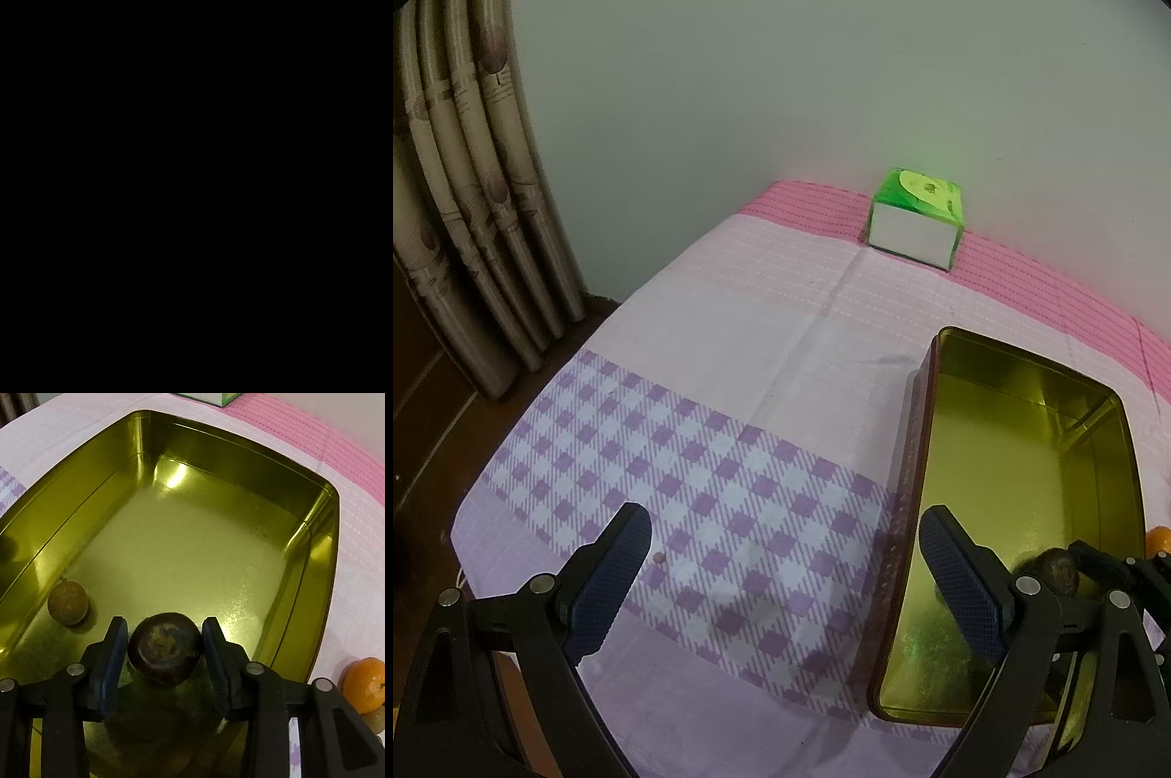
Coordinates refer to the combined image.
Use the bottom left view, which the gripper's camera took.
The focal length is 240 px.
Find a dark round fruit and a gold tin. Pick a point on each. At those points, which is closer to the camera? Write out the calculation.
Dark round fruit: pixel (164, 650), depth ≈ 10.2 cm
Gold tin: pixel (317, 548), depth ≈ 13.7 cm
Comparison: 10.2 < 13.7
Answer: dark round fruit
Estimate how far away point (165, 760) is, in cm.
9.8
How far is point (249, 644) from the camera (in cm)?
13.1
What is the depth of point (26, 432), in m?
0.250
